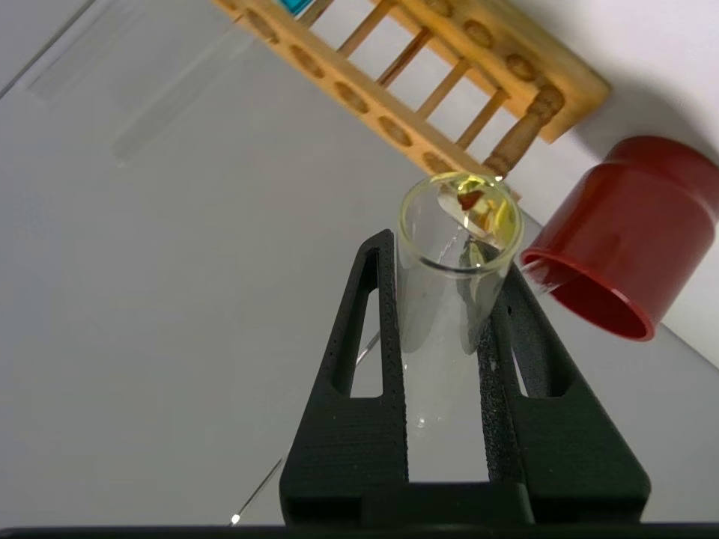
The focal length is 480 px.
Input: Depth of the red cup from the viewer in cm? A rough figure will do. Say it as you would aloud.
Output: Twenty-four centimetres.
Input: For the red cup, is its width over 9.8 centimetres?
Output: No.
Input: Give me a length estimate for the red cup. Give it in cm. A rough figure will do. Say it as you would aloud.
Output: Eleven centimetres.
